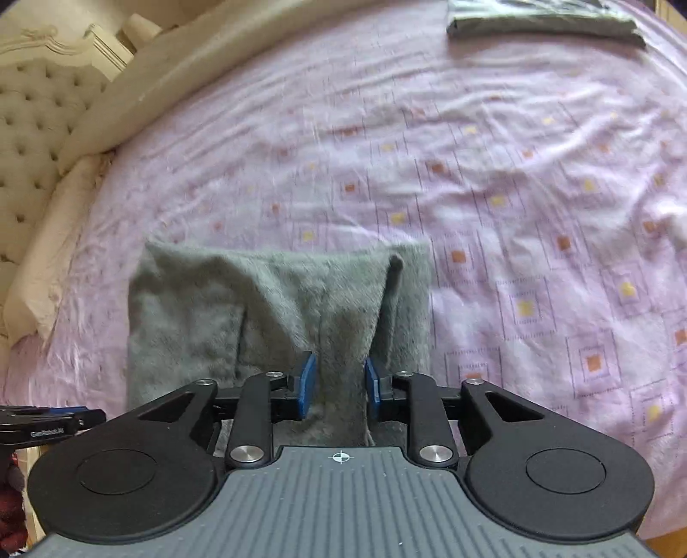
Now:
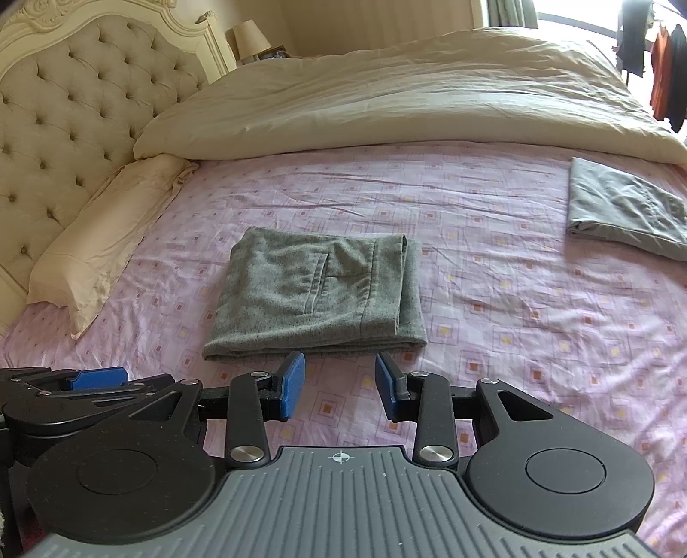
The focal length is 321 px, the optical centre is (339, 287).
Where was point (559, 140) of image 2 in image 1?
out of view
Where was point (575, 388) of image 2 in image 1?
[500, 170]
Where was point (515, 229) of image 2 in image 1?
[387, 57]
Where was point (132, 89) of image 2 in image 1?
[42, 119]
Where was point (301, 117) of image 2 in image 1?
[181, 67]
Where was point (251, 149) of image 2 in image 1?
[149, 115]
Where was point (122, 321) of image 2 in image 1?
[70, 311]
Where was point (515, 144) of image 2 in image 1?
[388, 0]
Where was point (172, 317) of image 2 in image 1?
[98, 284]
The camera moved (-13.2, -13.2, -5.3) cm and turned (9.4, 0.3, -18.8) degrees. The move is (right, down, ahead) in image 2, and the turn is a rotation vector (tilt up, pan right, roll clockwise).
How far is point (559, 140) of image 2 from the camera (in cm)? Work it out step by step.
Same point in image 1: out of view, so can't triangulate
Depth by eye ≈ 56.8 cm
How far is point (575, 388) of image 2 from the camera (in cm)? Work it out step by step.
Same point in image 1: (500, 170)
Lens distortion: too large to triangulate
Depth by eye ≈ 29.1 cm
